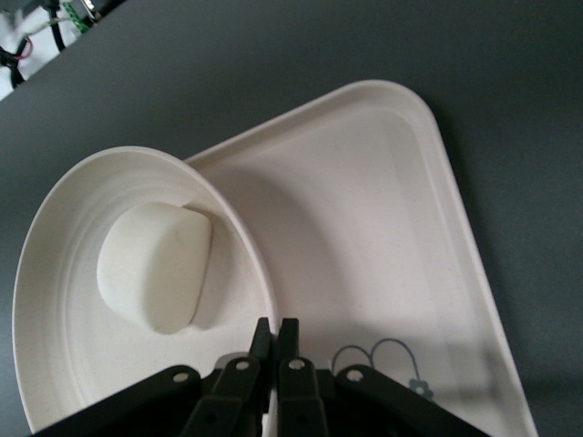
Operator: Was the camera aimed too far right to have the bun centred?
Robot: yes
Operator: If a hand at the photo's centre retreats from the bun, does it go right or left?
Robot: right
